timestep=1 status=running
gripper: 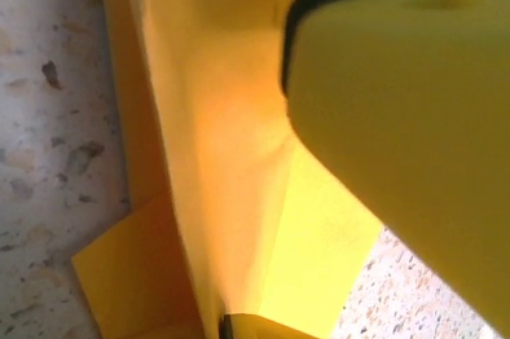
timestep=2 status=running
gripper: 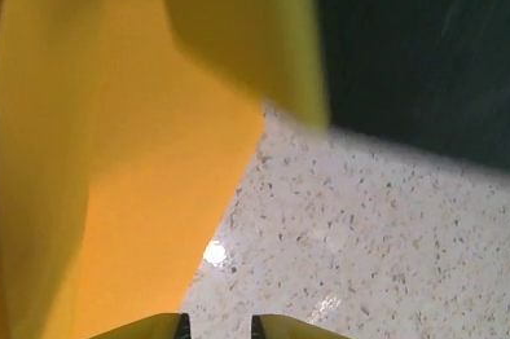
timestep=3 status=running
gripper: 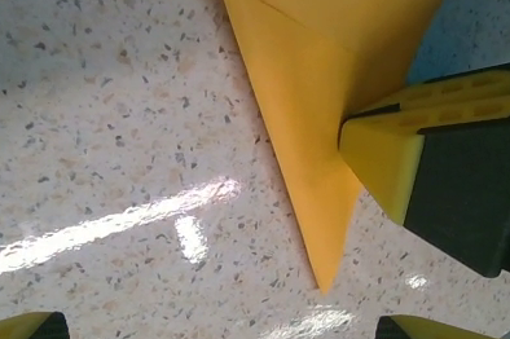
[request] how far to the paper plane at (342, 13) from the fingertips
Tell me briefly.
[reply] Distance is 12.8 cm.
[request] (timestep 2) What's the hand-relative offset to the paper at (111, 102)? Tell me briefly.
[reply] The fingertips need to go 3.0 cm to the left, 2.2 cm up and 6.2 cm forward.
